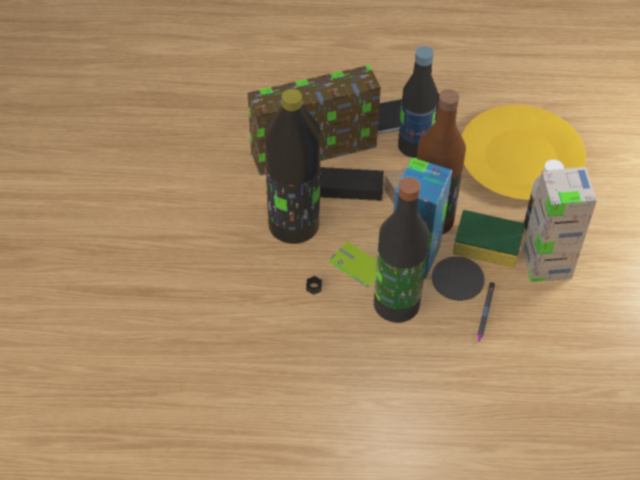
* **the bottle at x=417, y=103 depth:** 1.95 meters
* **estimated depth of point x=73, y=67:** 2.19 meters
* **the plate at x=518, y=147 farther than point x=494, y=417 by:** 0.32 meters
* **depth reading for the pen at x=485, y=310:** 1.86 meters
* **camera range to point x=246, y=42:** 2.24 meters
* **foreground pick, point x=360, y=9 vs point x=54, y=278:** point x=54, y=278
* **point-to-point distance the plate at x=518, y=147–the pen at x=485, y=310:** 0.37 meters
